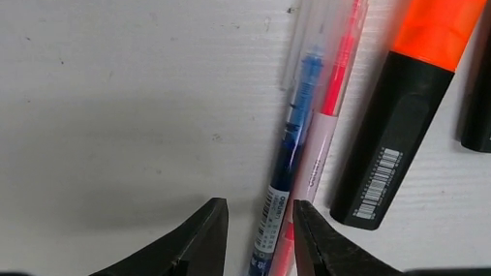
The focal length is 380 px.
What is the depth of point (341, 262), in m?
0.083
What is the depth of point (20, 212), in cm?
15.3
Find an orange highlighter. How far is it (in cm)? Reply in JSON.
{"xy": [446, 7], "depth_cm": 13.4}
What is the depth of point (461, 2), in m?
0.133
